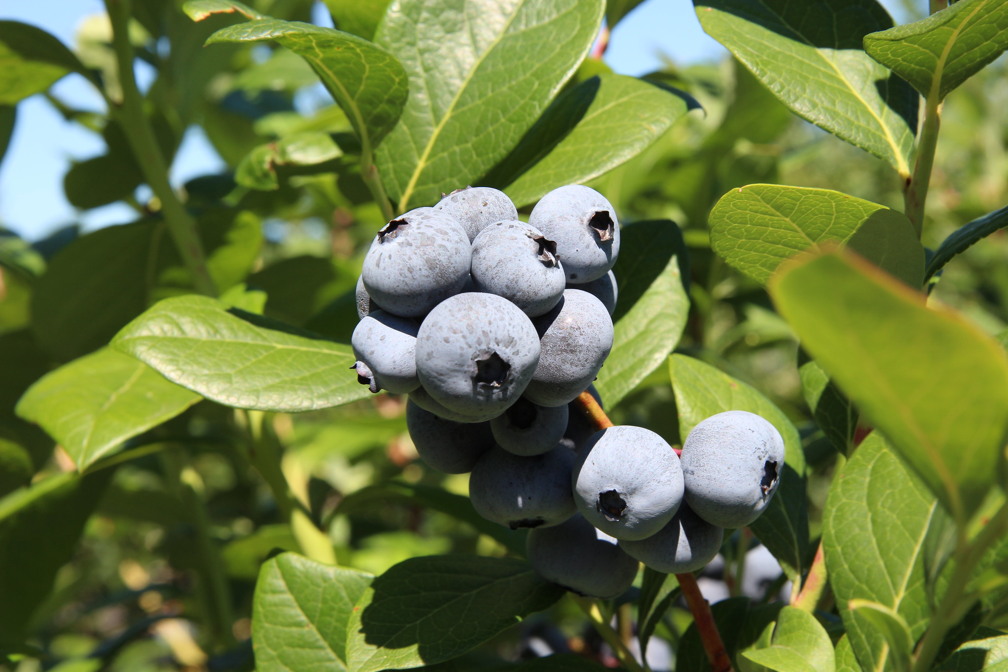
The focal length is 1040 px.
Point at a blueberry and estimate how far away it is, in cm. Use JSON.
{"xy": [476, 354], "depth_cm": 12.1}
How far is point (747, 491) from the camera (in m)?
0.132
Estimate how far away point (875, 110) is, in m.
0.171
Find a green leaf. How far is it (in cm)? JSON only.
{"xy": [241, 356], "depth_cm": 16.1}
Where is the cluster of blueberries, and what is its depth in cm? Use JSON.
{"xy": [527, 378], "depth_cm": 12.6}
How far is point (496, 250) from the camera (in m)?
0.130
